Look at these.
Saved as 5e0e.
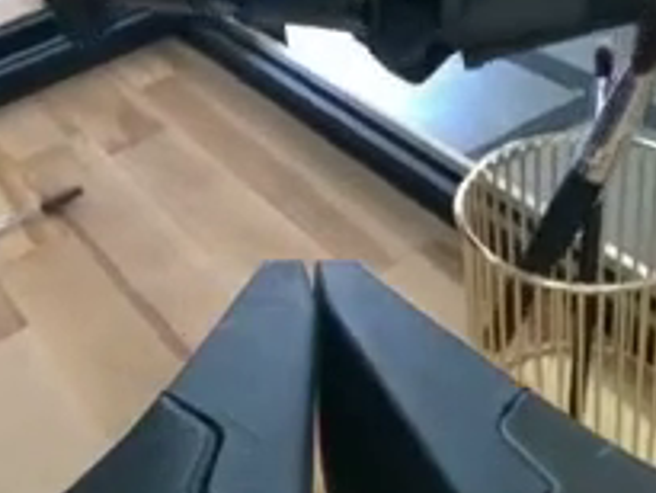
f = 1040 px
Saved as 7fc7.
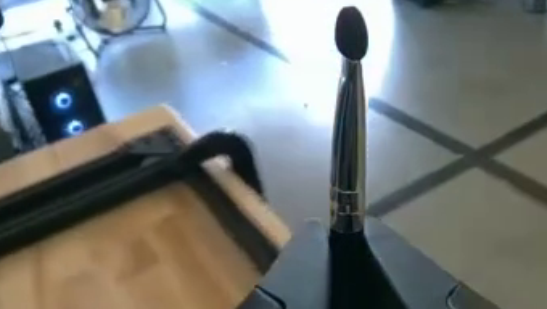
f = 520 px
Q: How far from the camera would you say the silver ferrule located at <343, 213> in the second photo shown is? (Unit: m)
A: 0.099 m
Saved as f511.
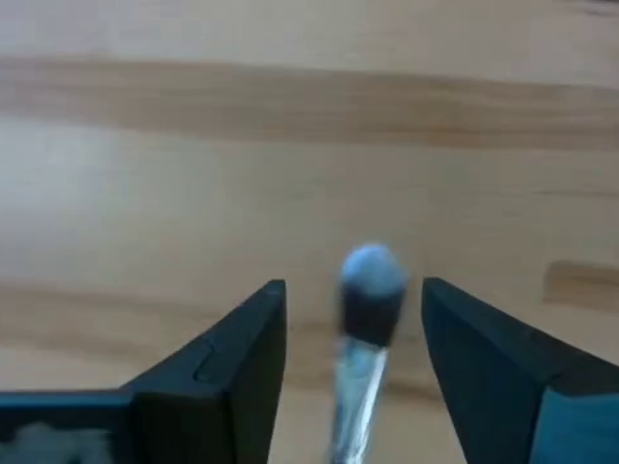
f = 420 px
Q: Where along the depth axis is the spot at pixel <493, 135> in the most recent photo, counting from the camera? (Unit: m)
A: 0.112 m
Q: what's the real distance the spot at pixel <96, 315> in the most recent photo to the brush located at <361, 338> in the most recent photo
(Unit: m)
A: 0.096 m
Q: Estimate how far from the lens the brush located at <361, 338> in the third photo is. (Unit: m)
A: 0.138 m
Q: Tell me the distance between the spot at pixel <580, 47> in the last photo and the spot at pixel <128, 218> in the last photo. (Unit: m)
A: 0.140 m
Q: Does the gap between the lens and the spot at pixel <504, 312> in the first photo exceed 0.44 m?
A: no
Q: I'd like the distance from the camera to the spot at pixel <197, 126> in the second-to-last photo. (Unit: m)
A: 2.409 m
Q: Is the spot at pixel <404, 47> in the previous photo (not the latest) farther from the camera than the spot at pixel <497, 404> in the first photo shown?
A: yes
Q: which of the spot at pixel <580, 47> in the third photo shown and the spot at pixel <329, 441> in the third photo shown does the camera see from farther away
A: the spot at pixel <329, 441> in the third photo shown
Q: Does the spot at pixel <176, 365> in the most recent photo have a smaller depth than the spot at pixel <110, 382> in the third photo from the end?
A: yes
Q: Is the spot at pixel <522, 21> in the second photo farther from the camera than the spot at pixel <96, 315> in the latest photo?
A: yes
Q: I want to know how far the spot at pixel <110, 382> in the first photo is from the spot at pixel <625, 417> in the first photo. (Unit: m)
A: 0.205 m
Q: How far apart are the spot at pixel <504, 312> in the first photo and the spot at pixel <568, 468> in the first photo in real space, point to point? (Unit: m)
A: 0.274 m
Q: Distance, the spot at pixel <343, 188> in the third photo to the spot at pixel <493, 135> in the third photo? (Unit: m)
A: 0.044 m
